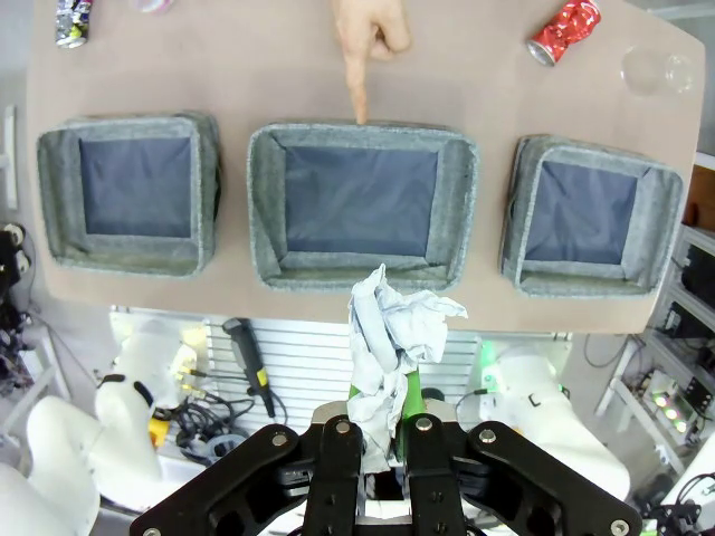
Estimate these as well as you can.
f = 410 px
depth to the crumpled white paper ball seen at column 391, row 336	5.3 in
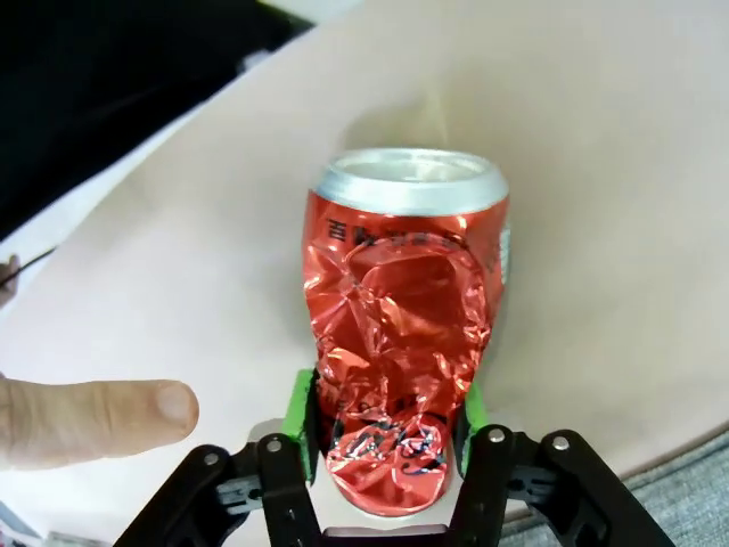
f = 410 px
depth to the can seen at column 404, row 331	4.1 in
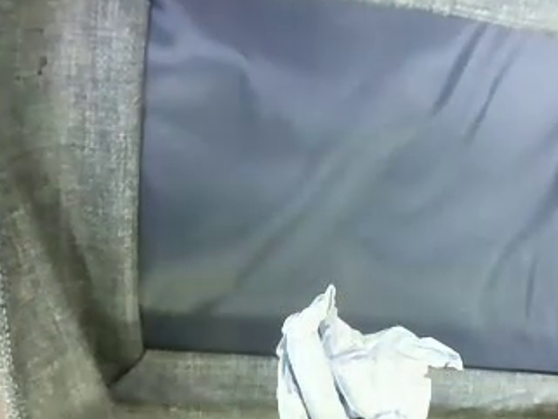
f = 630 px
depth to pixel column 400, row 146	9.8 in
